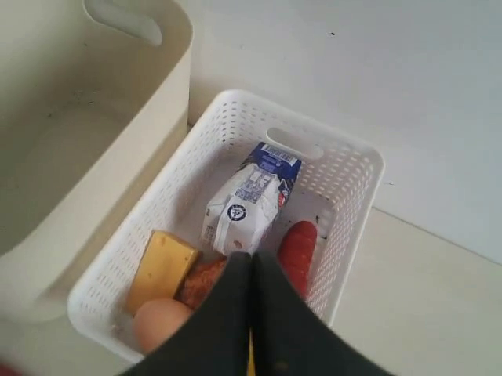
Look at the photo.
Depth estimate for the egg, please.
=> 0.264 m.
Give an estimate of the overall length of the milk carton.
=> 0.104 m.
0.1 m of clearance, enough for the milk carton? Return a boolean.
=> True
